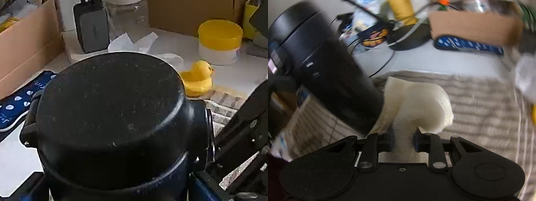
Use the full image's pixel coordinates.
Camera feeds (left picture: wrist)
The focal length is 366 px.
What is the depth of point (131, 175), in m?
0.102
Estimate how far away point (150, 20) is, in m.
0.615
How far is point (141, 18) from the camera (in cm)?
58.3
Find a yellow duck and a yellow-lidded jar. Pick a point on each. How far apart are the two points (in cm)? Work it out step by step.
Yellow duck: at (198, 77), depth ~ 45.6 cm
Yellow-lidded jar: at (220, 43), depth ~ 50.8 cm
Offset in the image plane ~ 6.8 cm
Depth offset = 50.8 - 45.6 = 5.2 cm
Total distance = sqrt(offset in the image plane**2 + depth offset**2) = sqrt(6.8**2 + 5.2**2) = 8.6 cm
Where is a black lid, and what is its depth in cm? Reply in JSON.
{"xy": [118, 118], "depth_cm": 10.4}
